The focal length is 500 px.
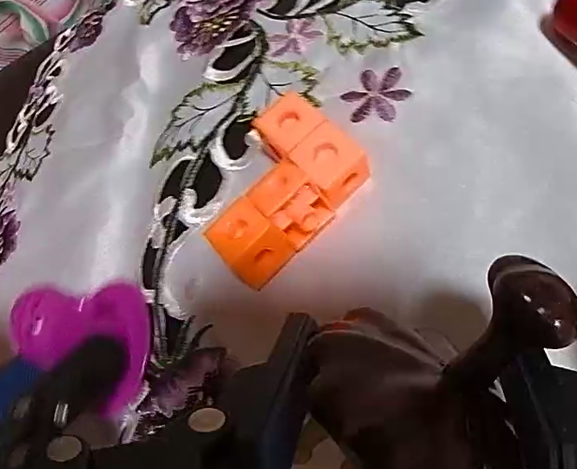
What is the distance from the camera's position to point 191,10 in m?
0.28

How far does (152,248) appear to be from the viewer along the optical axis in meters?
0.21

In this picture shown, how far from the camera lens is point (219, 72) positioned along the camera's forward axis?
233mm

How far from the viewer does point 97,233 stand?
0.754 feet

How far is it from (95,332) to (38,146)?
171mm

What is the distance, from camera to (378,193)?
0.17 m

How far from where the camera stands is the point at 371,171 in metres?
0.18

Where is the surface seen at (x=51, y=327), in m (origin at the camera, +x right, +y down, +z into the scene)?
(-0.089, 0.035, 0.167)

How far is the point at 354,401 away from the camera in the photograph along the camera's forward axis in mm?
98

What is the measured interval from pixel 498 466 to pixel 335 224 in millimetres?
103

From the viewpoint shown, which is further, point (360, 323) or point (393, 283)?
point (393, 283)

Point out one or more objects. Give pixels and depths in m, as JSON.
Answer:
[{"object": "orange cube block", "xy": [282, 194], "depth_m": 0.163}, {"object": "white floral tablecloth", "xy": [491, 133], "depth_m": 0.163}]

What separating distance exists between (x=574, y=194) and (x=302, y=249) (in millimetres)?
95

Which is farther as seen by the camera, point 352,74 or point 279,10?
point 279,10

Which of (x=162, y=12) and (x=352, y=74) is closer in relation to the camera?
(x=352, y=74)

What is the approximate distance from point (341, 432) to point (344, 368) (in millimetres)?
14

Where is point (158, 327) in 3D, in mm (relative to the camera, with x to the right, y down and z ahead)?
(-51, 36, 185)

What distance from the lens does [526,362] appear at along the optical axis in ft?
0.29
